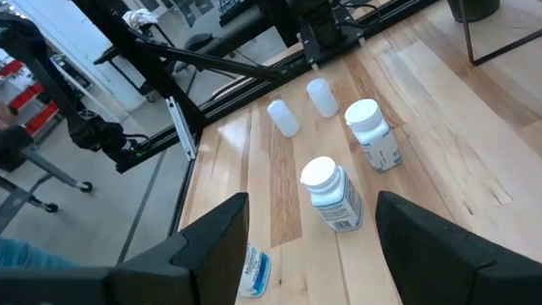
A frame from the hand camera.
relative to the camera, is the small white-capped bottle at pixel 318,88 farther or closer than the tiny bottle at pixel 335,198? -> farther
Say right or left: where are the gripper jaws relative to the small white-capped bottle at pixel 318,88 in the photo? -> left
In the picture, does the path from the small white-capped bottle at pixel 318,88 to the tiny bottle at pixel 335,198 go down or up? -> down
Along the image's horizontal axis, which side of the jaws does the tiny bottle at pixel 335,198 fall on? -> right
